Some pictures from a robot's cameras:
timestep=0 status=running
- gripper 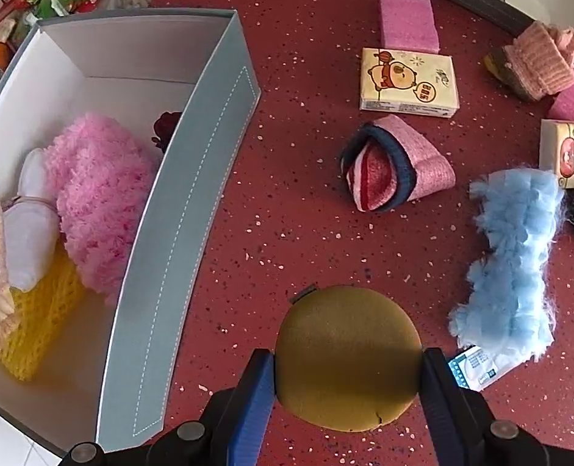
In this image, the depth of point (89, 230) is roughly 21 centimetres.
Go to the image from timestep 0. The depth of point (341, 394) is 11 centimetres.
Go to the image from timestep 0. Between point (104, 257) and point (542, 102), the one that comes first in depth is point (104, 257).
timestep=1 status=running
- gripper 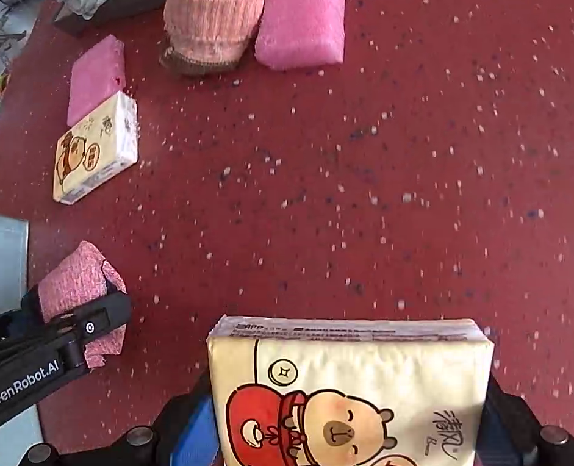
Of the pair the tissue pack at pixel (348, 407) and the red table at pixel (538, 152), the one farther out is the red table.
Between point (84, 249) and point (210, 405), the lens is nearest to point (210, 405).
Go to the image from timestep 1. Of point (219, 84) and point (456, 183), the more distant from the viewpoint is point (219, 84).
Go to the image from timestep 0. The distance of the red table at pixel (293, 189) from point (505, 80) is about 20 centimetres.
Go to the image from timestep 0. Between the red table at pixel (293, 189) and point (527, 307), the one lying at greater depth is the red table at pixel (293, 189).
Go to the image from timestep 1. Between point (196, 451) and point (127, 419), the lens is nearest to point (196, 451).
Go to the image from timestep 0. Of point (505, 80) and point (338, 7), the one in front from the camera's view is point (505, 80).
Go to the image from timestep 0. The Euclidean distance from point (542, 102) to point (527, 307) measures 20 centimetres.
